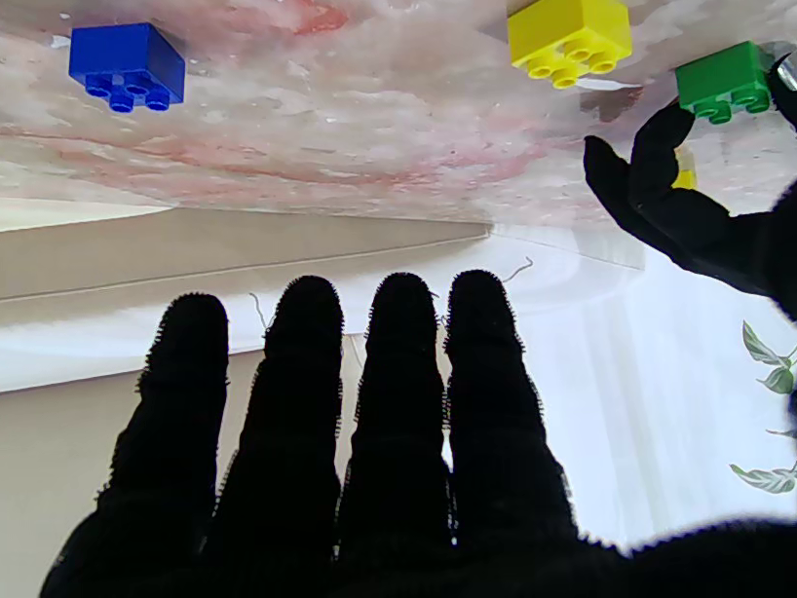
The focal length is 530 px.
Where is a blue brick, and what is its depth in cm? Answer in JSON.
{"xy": [127, 64], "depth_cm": 19.9}
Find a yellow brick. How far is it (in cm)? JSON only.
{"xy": [568, 27], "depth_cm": 18.2}
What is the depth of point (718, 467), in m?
0.722
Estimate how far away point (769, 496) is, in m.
0.726
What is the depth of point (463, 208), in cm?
54.3
